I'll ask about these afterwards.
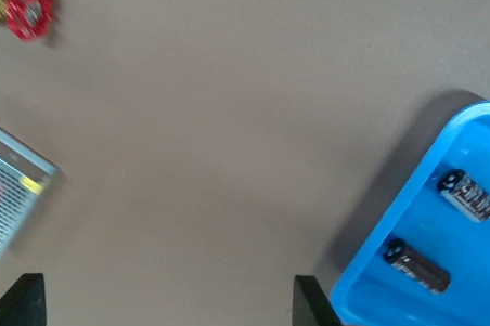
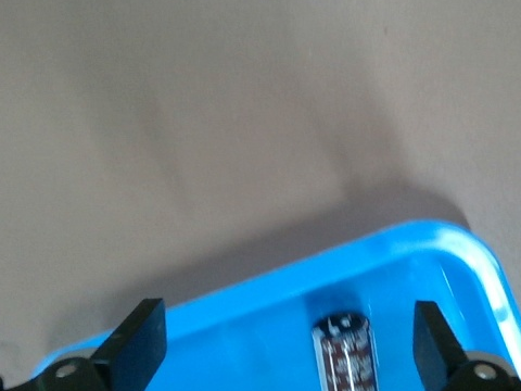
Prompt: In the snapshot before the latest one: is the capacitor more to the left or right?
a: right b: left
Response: a: right

